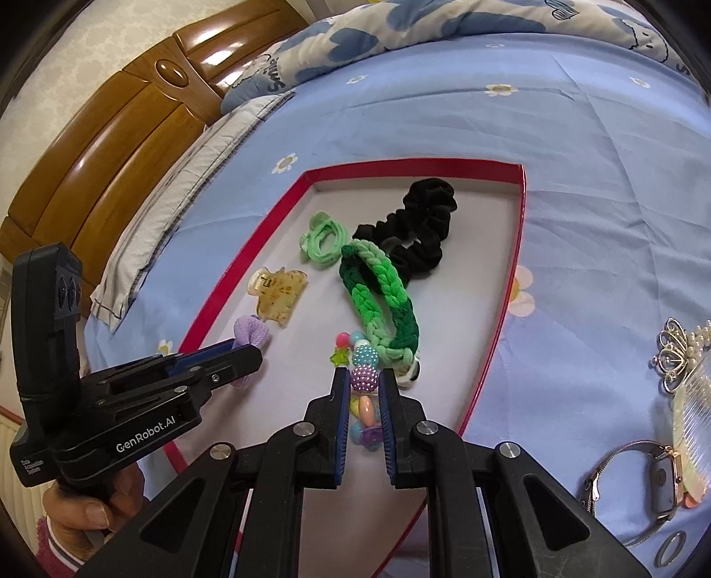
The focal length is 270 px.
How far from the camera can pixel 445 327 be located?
5.74 inches

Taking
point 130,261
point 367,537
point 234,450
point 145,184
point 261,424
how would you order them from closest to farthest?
1. point 234,450
2. point 367,537
3. point 261,424
4. point 130,261
5. point 145,184

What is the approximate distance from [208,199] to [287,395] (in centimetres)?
45.2

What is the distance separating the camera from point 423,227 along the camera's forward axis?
15.6 cm

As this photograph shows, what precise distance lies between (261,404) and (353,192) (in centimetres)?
19.8

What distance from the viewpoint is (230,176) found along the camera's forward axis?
0.444m

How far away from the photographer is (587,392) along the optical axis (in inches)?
3.75

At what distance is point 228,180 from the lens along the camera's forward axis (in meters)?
0.434

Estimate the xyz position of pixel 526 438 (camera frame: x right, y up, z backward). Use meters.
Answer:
(0.077, -0.063, -0.101)

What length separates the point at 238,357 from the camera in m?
0.156

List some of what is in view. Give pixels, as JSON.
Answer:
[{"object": "small ring", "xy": [673, 544]}, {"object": "wooden headboard", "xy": [116, 133]}, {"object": "watch", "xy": [653, 479]}, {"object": "green braided band", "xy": [381, 303]}, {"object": "colourful bead bracelet", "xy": [365, 373]}, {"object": "pearl tiara comb", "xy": [685, 355]}]

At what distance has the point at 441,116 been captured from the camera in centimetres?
25.3

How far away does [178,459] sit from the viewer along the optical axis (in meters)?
0.166

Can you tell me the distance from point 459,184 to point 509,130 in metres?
0.106

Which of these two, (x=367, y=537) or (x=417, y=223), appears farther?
(x=417, y=223)

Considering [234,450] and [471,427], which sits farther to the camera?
[471,427]

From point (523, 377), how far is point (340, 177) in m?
0.232

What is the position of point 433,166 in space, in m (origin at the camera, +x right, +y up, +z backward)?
(0.056, 0.109, -0.189)
